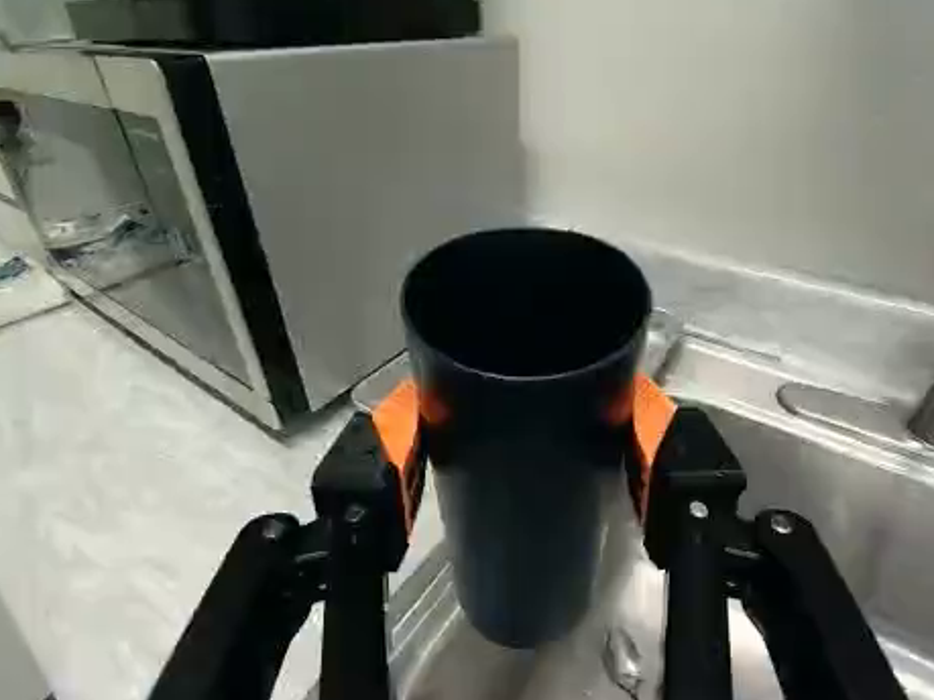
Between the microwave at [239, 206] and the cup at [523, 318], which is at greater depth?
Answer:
the microwave
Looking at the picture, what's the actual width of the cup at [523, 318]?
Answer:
around 6.5 cm
